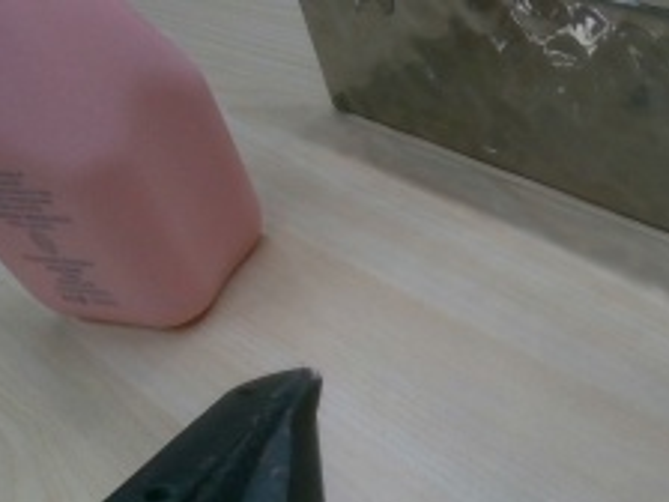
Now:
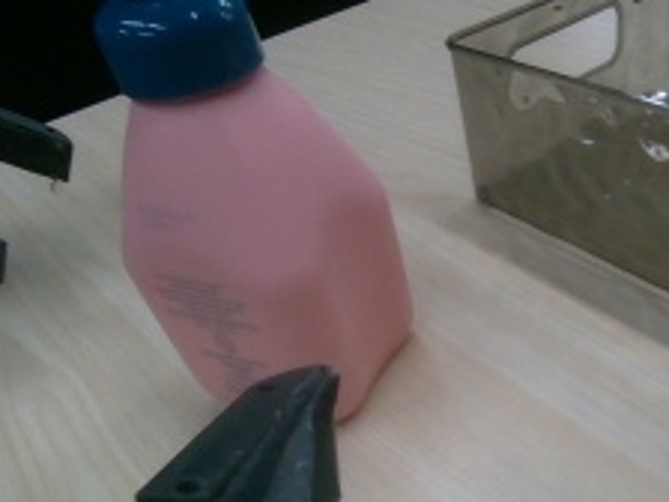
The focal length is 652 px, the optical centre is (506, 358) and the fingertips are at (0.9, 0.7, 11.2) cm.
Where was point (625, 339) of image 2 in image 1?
[475, 222]
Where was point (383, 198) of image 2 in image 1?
[202, 82]
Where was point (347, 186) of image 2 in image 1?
[151, 63]
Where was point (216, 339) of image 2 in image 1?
[33, 239]
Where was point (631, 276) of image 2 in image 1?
[483, 165]
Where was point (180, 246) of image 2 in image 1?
out of view
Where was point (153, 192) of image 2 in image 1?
out of view
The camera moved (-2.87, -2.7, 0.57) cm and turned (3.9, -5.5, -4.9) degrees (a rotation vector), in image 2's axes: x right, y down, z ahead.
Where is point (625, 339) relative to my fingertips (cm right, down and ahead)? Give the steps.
Match in image 1: (475, 222)
Lens distortion: small
Corrected for the turn = (475, 222) rotated by (-3.9, 5.5, 4.9) degrees = (547, 268)
Shift in x = 547 - 625 = -78 px
Pixels from centre = 547 - 506 = 41 px
Depth = (focal length * move right - pixels from centre * move ahead) / shift = (652 * (-2.87) - 41 * 0.57) / (-78) = (-1871.24 - 23.37) / (-78) = -1894.61 / (-78) = 24.3 cm
Right of the camera = (x - centre x) * depth / focal length = (625 - 506) * 24.3 / 652 = 4.4 cm
Down from the camera = (y - centre y) * depth / focal length = (339 - 358) * 24.3 / 652 = -0.7 cm
From the fingertips = (right, down, depth) - fingertips = (4.4, -0.7, 24.3) - (0.9, 0.7, 11.2) = (3.5, -1.4, 13.1) cm
Is that point where the fingertips would close? no
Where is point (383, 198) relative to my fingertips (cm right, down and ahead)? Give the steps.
Match in image 1: (202, 82)
Lens distortion: small
Corrected for the turn = (202, 82) rotated by (-3.9, 5.5, 4.9) degrees = (303, 121)
Shift in x = 303 - 383 = -80 px
Pixels from centre = 303 - 506 = -203 px
Depth = (focal length * move right - pixels from centre * move ahead) / shift = (652 * (-2.87) - (-203) * 0.57) / (-80) = (-1871.24 - (-115.71)) / (-80) = -1755.53 / (-80) = 21.9 cm
Right of the camera = (x - centre x) * depth / focal length = (383 - 506) * 21.9 / 652 = -4.1 cm
Down from the camera = (y - centre y) * depth / focal length = (198 - 358) * 21.9 / 652 = -5.4 cm
From the fingertips = (right, down, depth) - fingertips = (-4.1, -5.4, 21.9) - (0.9, 0.7, 11.2) = (-5.0, -6.1, 10.7) cm
Is that point where the fingertips would close? no
